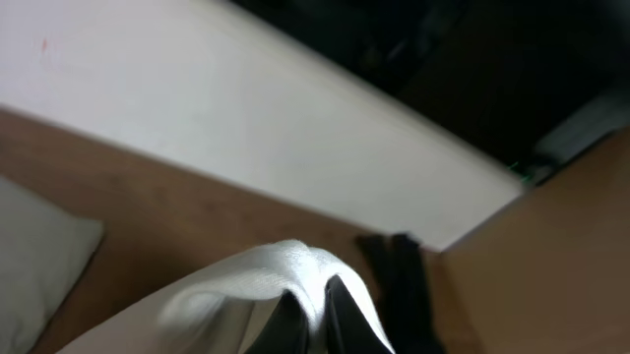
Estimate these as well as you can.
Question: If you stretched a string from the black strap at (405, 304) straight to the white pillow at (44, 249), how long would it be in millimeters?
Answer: 774

